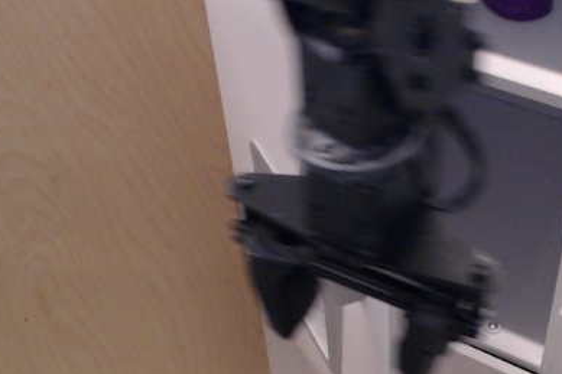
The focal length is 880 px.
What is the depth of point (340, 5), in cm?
25.2
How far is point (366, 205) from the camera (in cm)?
27.4
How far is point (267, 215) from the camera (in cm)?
31.9
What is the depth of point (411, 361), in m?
0.316
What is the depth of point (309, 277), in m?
0.348
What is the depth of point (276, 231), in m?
0.317
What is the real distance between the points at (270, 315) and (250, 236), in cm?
4.0
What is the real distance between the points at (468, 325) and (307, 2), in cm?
12.1
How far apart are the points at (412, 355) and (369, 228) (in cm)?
5.7
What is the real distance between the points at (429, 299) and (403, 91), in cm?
8.7
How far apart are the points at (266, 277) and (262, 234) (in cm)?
1.7
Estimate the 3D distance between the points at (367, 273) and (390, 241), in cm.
2.2
